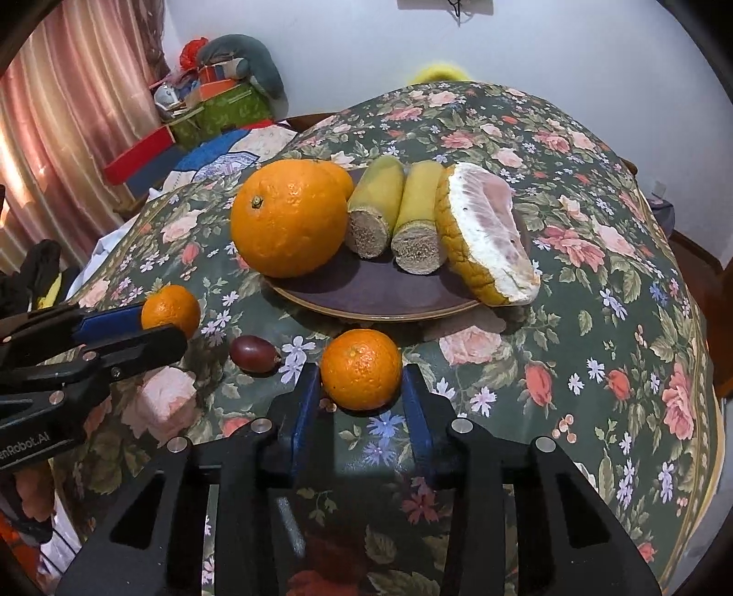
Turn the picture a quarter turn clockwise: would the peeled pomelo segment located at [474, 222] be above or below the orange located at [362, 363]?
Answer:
Below.
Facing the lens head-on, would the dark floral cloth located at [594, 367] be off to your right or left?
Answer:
Left.
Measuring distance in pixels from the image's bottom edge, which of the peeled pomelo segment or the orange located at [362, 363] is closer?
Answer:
The orange.
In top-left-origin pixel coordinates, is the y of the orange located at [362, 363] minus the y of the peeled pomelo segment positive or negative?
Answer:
Positive.
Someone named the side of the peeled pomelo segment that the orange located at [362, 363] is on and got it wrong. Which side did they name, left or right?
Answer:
Right.
